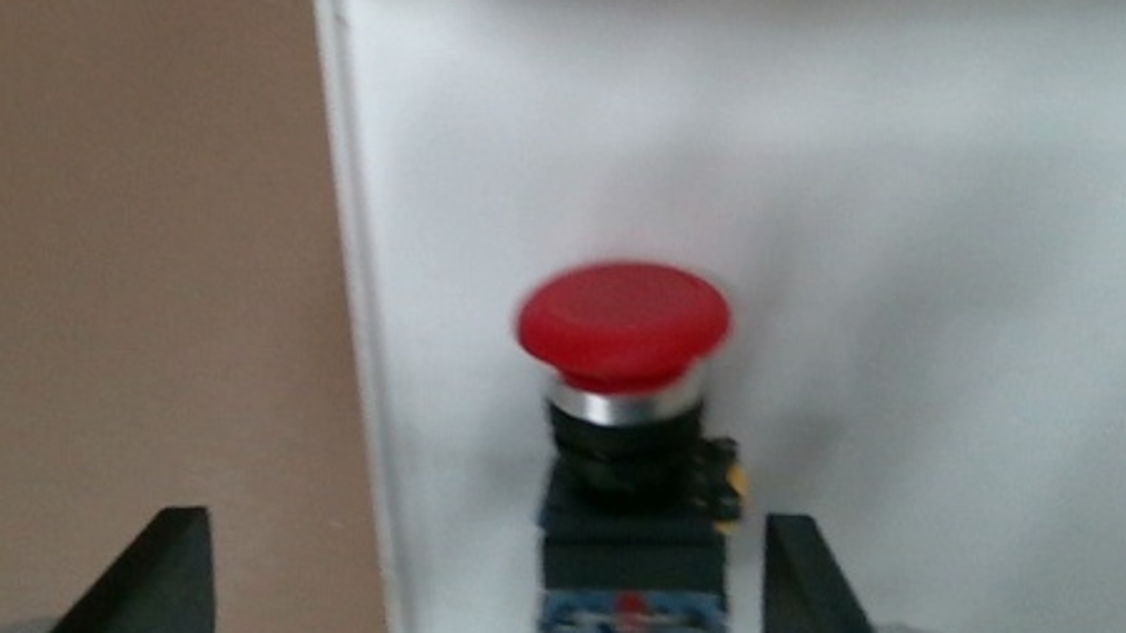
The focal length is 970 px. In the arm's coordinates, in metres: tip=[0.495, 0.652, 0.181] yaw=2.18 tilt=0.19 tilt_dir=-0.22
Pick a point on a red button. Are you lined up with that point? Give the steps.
Red button: pixel (624, 449)
Going straight down, the gripper lands at: (544, 400)
Error right in the picture ≈ 0.019 m
Error up in the picture ≈ 0.005 m (as if seen from straight overhead; perspective puts the point's pixel below the landing spot)
Picture right, in the arm's axes = (cos(yaw), sin(yaw)) = (cos(2.18), sin(2.18)) = (-0.572, 0.820)
Picture up, in the arm's axes = (-sin(yaw), cos(yaw)) = (-0.820, -0.572)
Move = error right × picture right + error up × picture up = 0.019 × (-0.572, 0.820) + 0.005 × (-0.820, -0.572) = (-0.015, 0.013) m
Target = tip + move = (0.495, 0.652) + (-0.015, 0.013) = (0.480, 0.665) m
Length of the move = √((-0.015)² + 0.013²) = 0.01985 m
Lined up (within 0.02 m)? 0.01985 < 0.02, so yes
